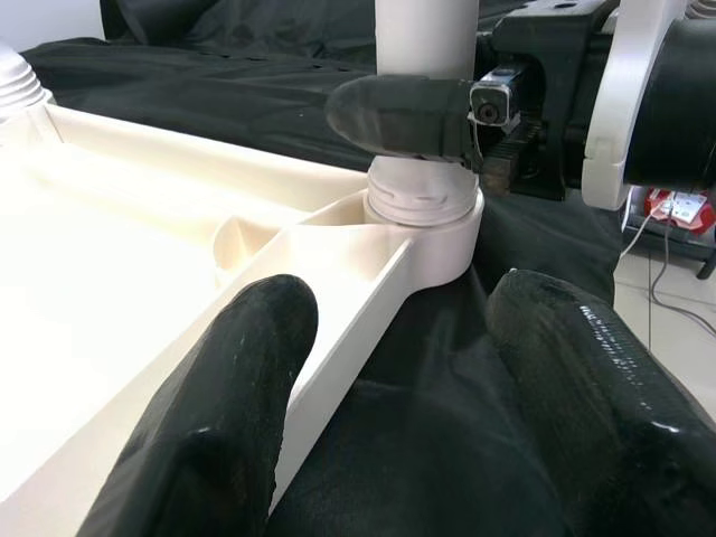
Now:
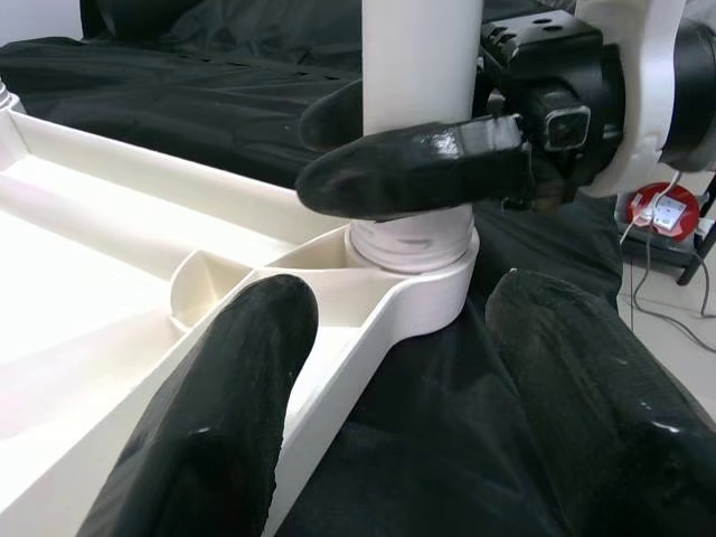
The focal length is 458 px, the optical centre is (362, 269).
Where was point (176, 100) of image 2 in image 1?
[196, 93]
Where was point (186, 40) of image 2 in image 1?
[206, 37]
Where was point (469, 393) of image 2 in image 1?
[470, 353]
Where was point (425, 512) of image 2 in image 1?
[426, 454]
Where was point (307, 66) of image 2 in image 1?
[321, 59]
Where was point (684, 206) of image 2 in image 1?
[704, 199]
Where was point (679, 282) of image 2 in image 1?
[699, 276]
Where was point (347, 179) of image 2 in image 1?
moved
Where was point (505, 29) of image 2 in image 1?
moved
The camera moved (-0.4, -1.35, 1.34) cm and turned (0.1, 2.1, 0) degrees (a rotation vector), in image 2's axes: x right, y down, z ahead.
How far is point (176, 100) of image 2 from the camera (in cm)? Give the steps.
In image 1: (196, 93)
Lens distortion: small
With the camera's turn undone = (196, 93) rotated by (-0.1, -2.1, 0) degrees = (177, 91)
Disparity in y = 91 − 100 = -9 px, too small to triangulate
Depth by eye ≈ 44.4 cm
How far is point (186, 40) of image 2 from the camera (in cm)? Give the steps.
In image 1: (206, 37)
Lens distortion: small
With the camera's turn undone = (206, 37) rotated by (-0.1, -2.1, 0) degrees = (187, 35)
Disparity in y = 35 − 40 = -5 px, too small to triangulate
Depth by eye ≈ 55.7 cm
